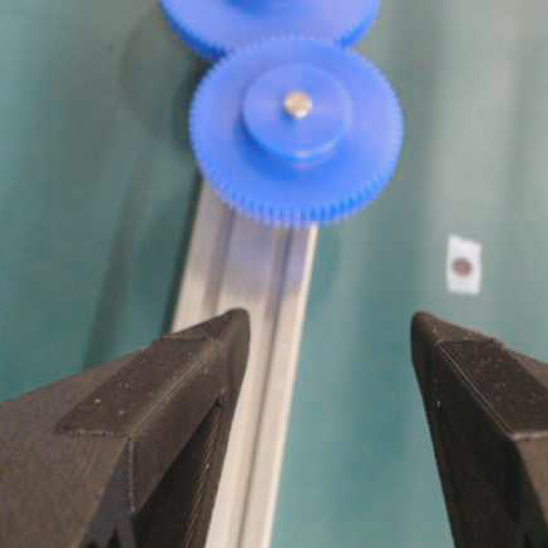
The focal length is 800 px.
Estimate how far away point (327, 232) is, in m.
0.46
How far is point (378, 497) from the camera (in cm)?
40.8
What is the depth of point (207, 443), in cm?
14.1
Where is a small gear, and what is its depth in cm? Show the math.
Position in the image: (215, 25)
Edge pixels: (176, 30), (366, 30)
Size in pixels = 366 − 176 = 190 px
Real size ≈ 10.6 cm
Distance = focal length × real size / size in pixels = 800 × 10.6 / 190 = 44.6 cm
